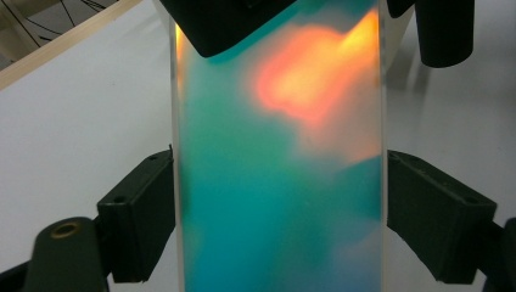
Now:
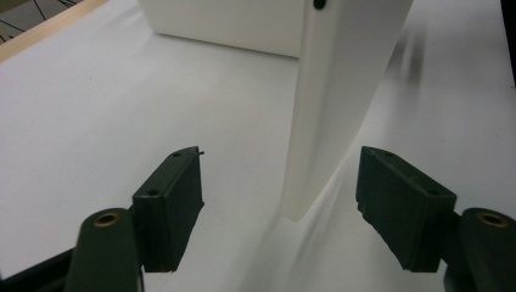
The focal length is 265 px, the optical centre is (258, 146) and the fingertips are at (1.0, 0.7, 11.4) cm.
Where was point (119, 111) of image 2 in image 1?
[139, 116]
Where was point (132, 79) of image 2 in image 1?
[151, 86]
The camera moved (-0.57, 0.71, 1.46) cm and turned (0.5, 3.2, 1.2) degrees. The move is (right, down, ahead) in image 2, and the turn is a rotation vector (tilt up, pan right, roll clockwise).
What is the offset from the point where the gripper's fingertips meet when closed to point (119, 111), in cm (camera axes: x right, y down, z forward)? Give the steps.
Same point in image 1: (139, 116)
Lens distortion: small
Corrected for the turn = (139, 116) rotated by (-0.5, -3.2, -1.2) degrees = (120, 120)
Parallax in y = 120 − 111 = 9 px, too small to triangulate
Depth ≈ 23.9 cm
Right of the camera = (x − centre x) × depth / focal length = (119 − 258) × 23.9 / 265 = -12.5 cm
Down from the camera = (y − centre y) × depth / focal length = (111 − 146) × 23.9 / 265 = -3.2 cm
Offset = (right, down, depth) − fingertips = (-12.5, -3.2, 23.9) − (1.0, 0.7, 11.4) = (-13.5, -3.9, 12.5) cm
Is that point where the fingertips would close? no
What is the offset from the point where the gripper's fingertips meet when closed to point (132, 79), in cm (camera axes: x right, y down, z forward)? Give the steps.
Same point in image 1: (151, 86)
Lens distortion: small
Corrected for the turn = (151, 86) rotated by (-0.5, -3.2, -1.2) degrees = (132, 89)
Parallax in y = 89 − 79 = 10 px
Pixels from centre = 89 − 146 = -57 px
Depth = (focal length × move down − pixels from centre × move ahead) / parallax = (265 × 0.71 − (-57) × 1.46) / 10 = (188.15 − (-83.22)) / 10 = 271.37 / 10 = 27.1 cm
Right of the camera = (x − centre x) × depth / focal length = (132 − 258) × 27.1 / 265 = -12.9 cm
Down from the camera = (y − centre y) × depth / focal length = (79 − 146) × 27.1 / 265 = -6.9 cm
Offset = (right, down, depth) − fingertips = (-12.9, -6.9, 27.1) − (1.0, 0.7, 11.4) = (-13.9, -7.6, 15.7) cm
Is that point where the fingertips would close? no
